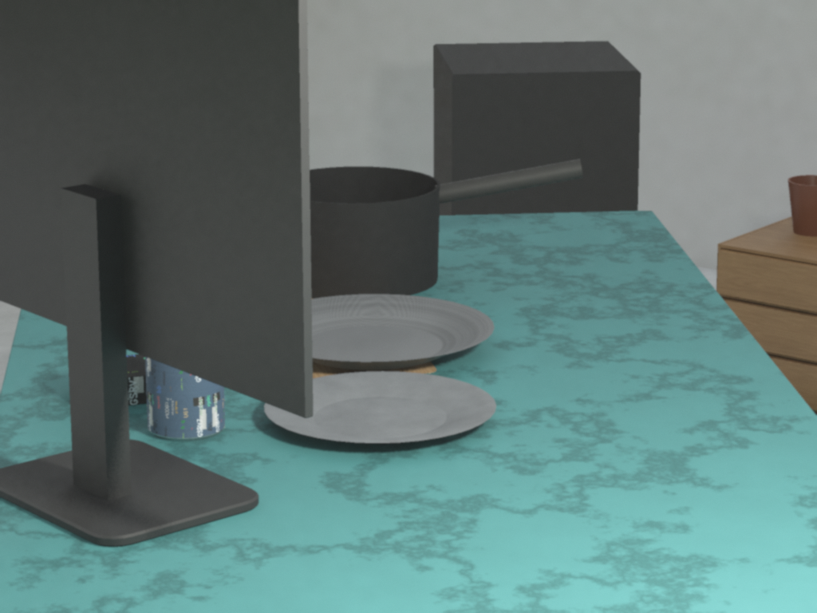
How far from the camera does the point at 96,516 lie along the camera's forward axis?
2.078m

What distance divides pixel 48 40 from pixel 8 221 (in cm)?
19.5

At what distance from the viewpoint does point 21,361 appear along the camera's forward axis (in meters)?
2.556

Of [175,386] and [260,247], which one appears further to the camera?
[175,386]

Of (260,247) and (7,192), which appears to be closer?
(260,247)

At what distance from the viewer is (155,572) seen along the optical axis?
1.981m

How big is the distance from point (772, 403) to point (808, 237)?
196.3 centimetres

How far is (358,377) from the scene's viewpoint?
2448mm

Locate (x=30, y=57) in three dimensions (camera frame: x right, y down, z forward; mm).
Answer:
(-333, -219, 2134)

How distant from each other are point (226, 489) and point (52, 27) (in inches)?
17.00

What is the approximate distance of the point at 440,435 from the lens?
2268mm

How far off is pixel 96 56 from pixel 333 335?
0.651m

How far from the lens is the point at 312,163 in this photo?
6599 millimetres

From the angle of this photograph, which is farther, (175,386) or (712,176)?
(712,176)

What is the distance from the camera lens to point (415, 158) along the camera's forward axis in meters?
6.371

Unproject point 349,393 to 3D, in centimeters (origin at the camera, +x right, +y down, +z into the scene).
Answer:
(-5.9, 8.7, 241.9)

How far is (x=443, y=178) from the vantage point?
491.1 cm
